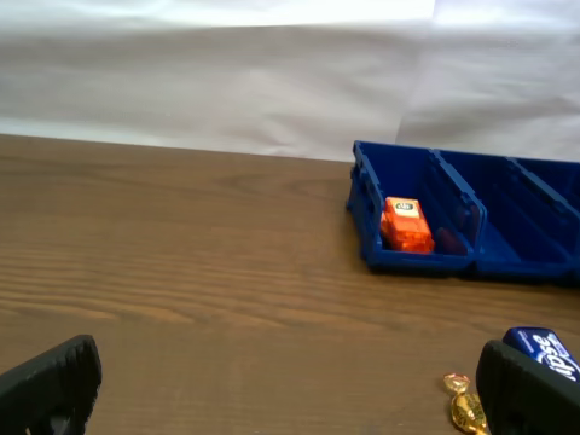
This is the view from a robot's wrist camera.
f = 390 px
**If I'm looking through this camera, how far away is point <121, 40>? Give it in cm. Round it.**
Around 53 cm.

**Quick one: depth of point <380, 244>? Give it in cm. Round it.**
About 38 cm.

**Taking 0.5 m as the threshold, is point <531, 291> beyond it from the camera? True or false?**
false

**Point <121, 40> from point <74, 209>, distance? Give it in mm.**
About 252 mm, straight-line.

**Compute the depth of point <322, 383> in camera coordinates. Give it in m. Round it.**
Estimated at 0.29 m.

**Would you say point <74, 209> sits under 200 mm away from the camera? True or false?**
false

